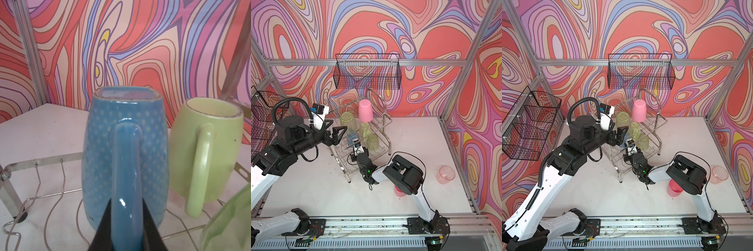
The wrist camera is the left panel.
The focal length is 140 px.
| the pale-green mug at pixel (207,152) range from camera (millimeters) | 131 |
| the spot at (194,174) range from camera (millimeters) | 132 |
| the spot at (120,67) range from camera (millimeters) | 451 |
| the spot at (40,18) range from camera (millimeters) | 480 |
